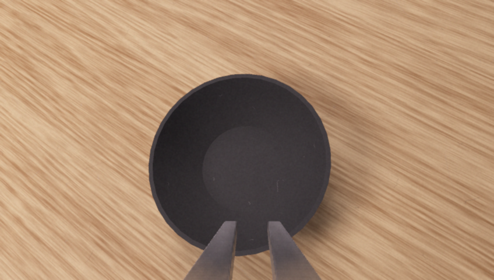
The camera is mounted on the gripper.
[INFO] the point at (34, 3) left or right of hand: Left.
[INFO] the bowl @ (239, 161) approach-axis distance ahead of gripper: 122 millimetres.
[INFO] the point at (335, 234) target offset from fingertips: 57 millimetres to the right, 43 millimetres down, 96 millimetres forward.
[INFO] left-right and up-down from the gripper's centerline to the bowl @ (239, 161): 9 millimetres to the left, 3 millimetres up.
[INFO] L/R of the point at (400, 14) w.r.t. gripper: Right.
